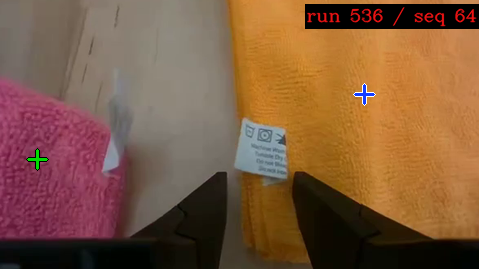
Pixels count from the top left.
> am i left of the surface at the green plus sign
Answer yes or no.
No.
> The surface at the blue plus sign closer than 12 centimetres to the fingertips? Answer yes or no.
Yes.
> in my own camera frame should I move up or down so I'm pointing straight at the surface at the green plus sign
Up.
